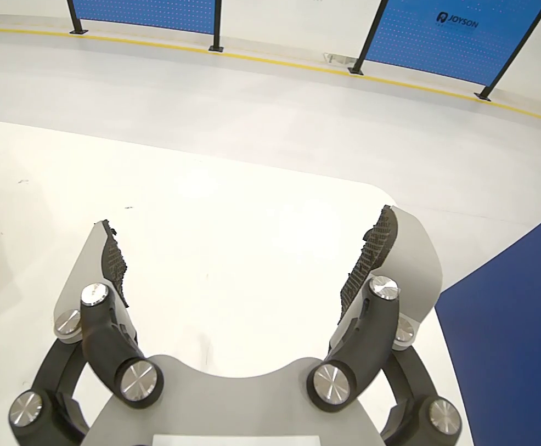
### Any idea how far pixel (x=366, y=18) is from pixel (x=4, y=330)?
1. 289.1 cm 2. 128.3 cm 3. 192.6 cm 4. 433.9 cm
1. 289.1 cm

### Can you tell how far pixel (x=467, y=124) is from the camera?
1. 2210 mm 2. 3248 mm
1. 2210 mm

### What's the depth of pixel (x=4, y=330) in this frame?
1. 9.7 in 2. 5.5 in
1. 9.7 in

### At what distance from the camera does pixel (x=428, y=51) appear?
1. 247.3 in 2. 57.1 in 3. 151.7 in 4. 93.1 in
4. 93.1 in

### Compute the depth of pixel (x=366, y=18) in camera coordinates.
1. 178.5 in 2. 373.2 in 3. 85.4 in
3. 85.4 in

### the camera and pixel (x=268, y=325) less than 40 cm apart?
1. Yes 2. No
1. Yes

